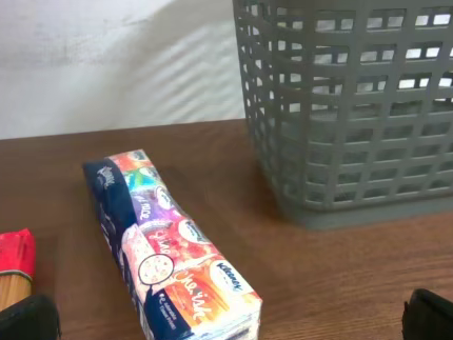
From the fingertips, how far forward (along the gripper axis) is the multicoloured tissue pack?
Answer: approx. 10.2 cm
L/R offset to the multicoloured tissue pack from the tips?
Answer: left: 2.7 cm
